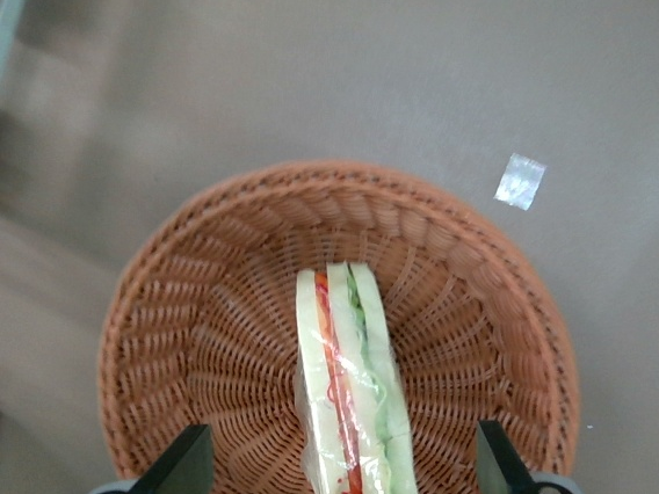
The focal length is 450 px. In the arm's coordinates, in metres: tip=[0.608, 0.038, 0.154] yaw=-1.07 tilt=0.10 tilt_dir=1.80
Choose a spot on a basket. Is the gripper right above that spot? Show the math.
Basket: at (210, 327)
Where the gripper would land: (368, 333)
Offset right in the picture ~ -0.117 m
Offset up in the picture ~ -0.014 m
Picture right, in the arm's axes = (cos(yaw), sin(yaw)) = (cos(-1.07), sin(-1.07)) = (0.480, -0.877)
Picture up, in the arm's axes = (-sin(yaw), cos(yaw)) = (0.877, 0.480)
Move = offset right * picture right + offset up * picture up = -0.117 * (0.480, -0.877) + (-0.014) * (0.877, 0.480) = (-0.068, 0.096) m
Target = tip + move = (0.608, 0.038) + (-0.068, 0.096) = (0.540, 0.134) m
Distance to move = sqrt((-0.068)**2 + 0.096**2) = 0.118 m
Lined up (within 0.02 m)? 0.118 >= 0.02, so no
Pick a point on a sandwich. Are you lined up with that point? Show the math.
Sandwich: at (348, 396)
Where the gripper would land: (368, 333)
Offset right in the picture ~ -0.008 m
Offset up in the picture ~ -0.027 m
Picture right, in the arm's axes = (cos(yaw), sin(yaw)) = (cos(-1.07), sin(-1.07)) = (0.480, -0.877)
Picture up, in the arm's axes = (-sin(yaw), cos(yaw)) = (0.877, 0.480)
Move = offset right * picture right + offset up * picture up = -0.008 * (0.480, -0.877) + (-0.027) * (0.877, 0.480) = (-0.028, -0.006) m
Target = tip + move = (0.608, 0.038) + (-0.028, -0.006) = (0.580, 0.032) m
Distance to move = sqrt((-0.028)**2 + (-0.006)**2) = 0.029 m
Lined up (within 0.02 m)? 0.029 >= 0.02, so no
